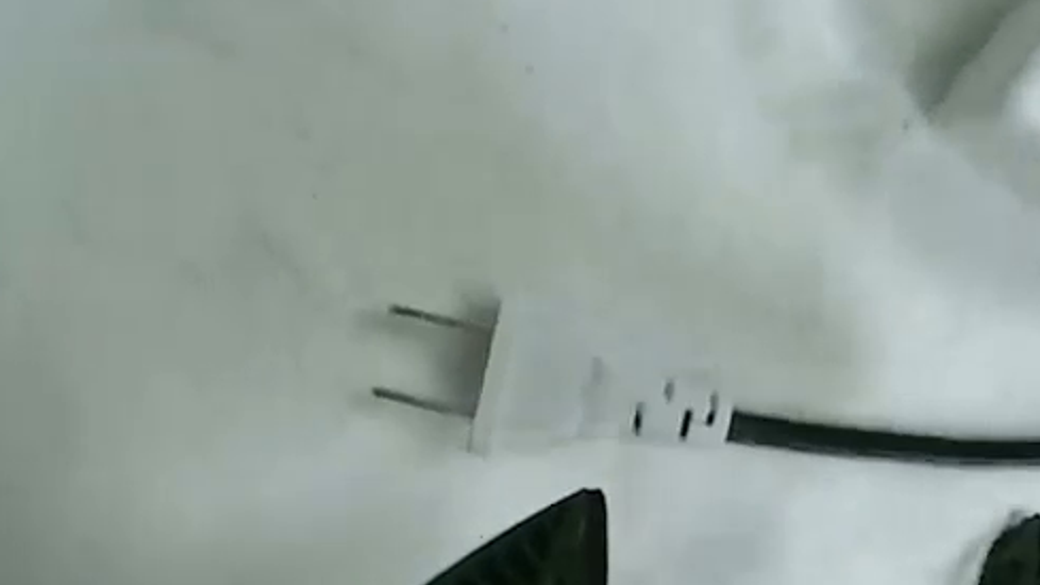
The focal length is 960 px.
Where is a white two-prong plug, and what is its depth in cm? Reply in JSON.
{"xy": [564, 379], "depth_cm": 15.3}
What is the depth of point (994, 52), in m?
0.140
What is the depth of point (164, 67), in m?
0.146
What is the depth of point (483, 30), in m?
0.144
